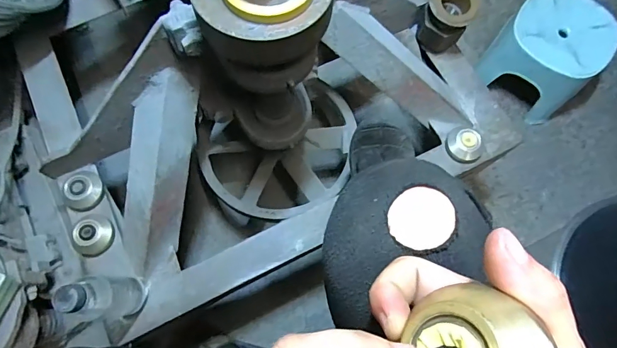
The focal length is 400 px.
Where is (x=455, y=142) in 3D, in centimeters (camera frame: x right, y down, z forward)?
(24.1, -5.1, 64.7)

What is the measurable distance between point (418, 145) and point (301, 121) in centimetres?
43.2

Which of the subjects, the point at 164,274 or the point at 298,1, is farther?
the point at 164,274

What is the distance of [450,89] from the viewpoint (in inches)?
27.37

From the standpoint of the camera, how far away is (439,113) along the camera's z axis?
666 mm

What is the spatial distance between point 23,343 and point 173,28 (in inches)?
20.37

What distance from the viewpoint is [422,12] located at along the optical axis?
67.7 centimetres

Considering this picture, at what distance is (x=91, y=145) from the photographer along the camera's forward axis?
1.985 feet

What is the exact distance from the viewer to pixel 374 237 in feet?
0.724

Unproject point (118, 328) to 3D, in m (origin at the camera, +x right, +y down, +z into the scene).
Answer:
(-0.275, 0.223, 0.571)

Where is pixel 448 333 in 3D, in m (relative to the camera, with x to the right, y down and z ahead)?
(0.051, 0.058, 0.145)

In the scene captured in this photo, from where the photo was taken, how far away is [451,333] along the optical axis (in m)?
0.144

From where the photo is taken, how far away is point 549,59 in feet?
2.695

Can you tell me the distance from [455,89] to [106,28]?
883mm

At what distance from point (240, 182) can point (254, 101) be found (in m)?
0.371

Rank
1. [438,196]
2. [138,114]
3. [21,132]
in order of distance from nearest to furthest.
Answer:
[438,196] < [138,114] < [21,132]

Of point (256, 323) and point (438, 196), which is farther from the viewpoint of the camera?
point (256, 323)

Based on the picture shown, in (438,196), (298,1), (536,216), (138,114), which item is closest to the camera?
(438,196)

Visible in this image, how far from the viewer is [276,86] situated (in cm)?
46.8

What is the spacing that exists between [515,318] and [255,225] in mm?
774

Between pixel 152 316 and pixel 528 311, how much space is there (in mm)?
553

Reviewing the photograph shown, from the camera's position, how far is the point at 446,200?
0.226 meters

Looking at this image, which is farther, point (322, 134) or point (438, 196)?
point (322, 134)
